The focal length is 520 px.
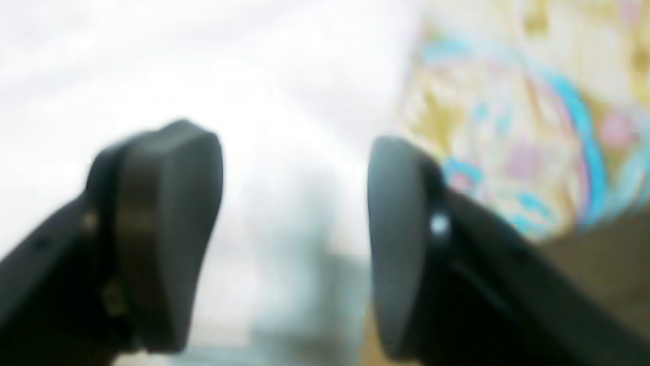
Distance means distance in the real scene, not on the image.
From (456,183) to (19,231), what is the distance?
14.2 cm

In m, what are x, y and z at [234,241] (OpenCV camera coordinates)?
(-0.029, 0.019, 0.166)

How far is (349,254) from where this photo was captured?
0.552ft

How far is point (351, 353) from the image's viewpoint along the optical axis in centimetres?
17.1

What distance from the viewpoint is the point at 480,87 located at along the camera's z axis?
0.17 metres

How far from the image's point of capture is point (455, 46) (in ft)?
0.54

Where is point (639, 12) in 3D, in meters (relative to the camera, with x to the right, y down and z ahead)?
(0.092, -0.050, 0.166)

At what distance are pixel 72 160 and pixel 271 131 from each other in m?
0.07

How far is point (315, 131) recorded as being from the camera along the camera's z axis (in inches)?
6.48

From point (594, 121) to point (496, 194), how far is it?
0.04 meters

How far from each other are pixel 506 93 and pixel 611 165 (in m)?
0.04

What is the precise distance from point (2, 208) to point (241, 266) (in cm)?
8.2

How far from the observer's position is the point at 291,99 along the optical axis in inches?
6.43

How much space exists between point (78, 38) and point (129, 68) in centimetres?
1.8

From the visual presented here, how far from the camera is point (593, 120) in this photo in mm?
168

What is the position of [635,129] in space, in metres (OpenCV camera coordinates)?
(0.093, -0.016, 0.169)

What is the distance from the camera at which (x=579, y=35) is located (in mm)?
166

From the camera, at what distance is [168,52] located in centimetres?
16.1
